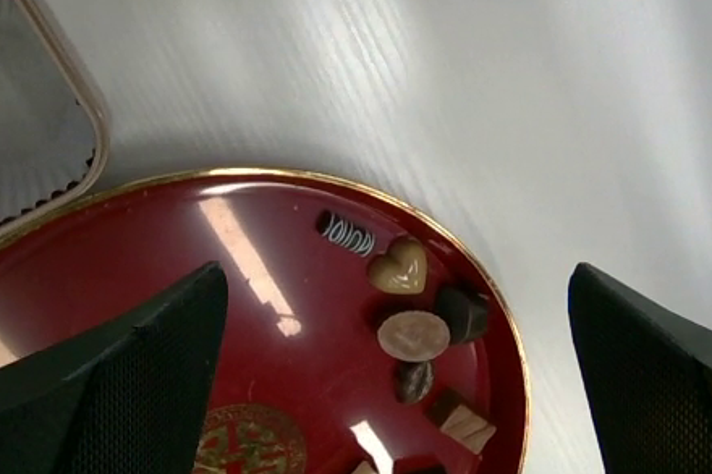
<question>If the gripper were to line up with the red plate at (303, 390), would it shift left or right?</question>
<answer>left</answer>
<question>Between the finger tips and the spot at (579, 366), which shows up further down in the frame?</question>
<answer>the spot at (579, 366)</answer>
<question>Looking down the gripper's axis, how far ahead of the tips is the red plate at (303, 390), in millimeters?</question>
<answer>roughly 43 mm</answer>
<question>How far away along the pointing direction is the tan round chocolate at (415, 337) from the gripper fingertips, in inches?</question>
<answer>roughly 2.4 in</answer>
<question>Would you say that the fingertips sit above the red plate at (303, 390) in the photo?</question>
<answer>yes</answer>
